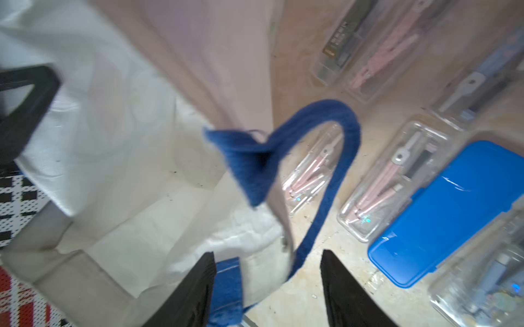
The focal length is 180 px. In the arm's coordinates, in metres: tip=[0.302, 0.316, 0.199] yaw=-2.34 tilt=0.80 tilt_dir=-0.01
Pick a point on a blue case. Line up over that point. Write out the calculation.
Blue case: at (453, 203)
Going straight down, the gripper lands at: (343, 213)
Offset right in the picture ≈ 0.104 m
Offset up in the picture ≈ 0.020 m
Picture right, in the arm's axes = (cos(yaw), sin(yaw)) = (cos(-2.34), sin(-2.34)) = (-0.696, -0.718)
Picture up, in the arm's axes = (-sin(yaw), cos(yaw)) = (0.718, -0.696)
Move = offset right * picture right + offset up * picture up = 0.104 * (-0.696, -0.718) + 0.020 * (0.718, -0.696) = (-0.058, -0.089) m
New position = tip + move = (0.302, 0.316) + (-0.058, -0.089) = (0.244, 0.227) m
Distance to move = sqrt((-0.058)^2 + (-0.089)^2) = 0.106 m
Lined up already (within 0.02 m)? 0.106 >= 0.02, so no
